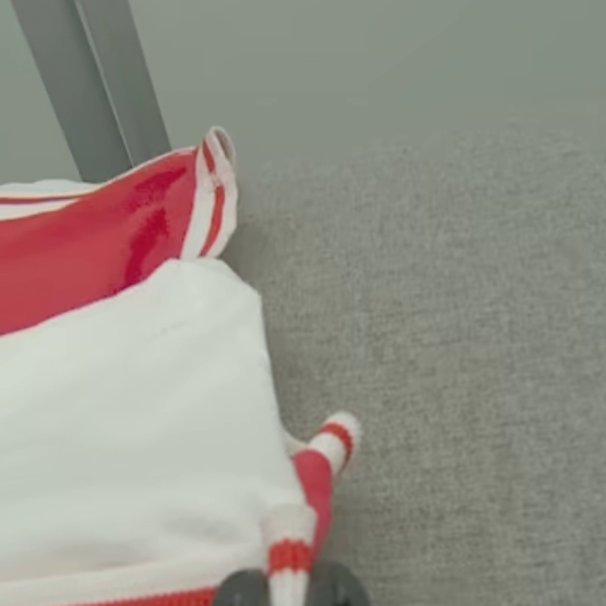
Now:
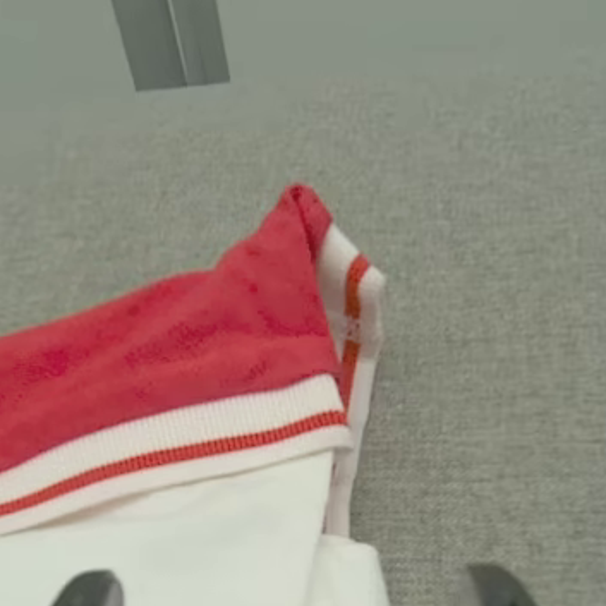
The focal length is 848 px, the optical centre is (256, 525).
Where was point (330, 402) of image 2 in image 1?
moved
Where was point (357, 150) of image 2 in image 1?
[273, 242]
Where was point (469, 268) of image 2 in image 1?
[390, 365]
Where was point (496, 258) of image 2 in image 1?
[420, 350]
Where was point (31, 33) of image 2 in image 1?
out of view
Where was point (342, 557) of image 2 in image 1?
moved
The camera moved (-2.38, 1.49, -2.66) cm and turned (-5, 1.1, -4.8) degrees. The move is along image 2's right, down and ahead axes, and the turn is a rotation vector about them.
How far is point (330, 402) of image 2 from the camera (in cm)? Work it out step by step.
Same point in image 1: it moved, so can't triangulate
Depth: about 16.2 cm
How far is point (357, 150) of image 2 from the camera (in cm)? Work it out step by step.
Same point in image 1: (273, 242)
Lens distortion: small
With the camera's turn undone = (273, 242) rotated by (5, -1.1, 4.8) degrees = (285, 159)
Shift in x = 285 - 357 = -72 px
Pixels from centre = 285 - 256 = 29 px
Depth = (focal length * move right - pixels from centre * move ahead) / shift = (848 * (-2.38) - 29 * (-2.66)) / (-72) = (-2018.24 - (-77.14)) / (-72) = -1941.1 / (-72) = 27.0 cm
